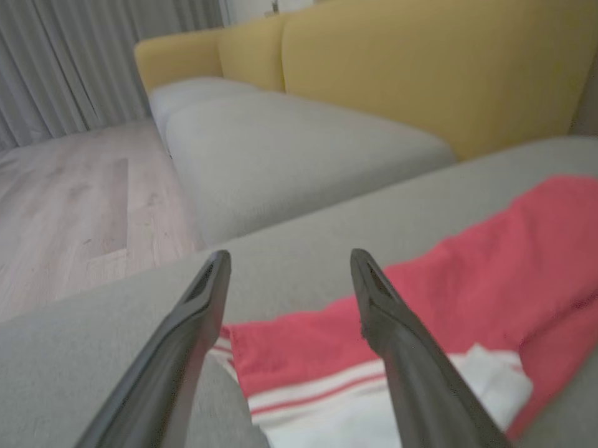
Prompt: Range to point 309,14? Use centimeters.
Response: 121

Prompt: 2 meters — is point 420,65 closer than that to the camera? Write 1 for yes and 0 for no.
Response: 1

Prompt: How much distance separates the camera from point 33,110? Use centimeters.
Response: 266

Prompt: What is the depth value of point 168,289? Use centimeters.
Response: 31

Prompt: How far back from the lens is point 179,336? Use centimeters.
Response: 7

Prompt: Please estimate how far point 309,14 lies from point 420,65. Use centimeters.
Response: 67

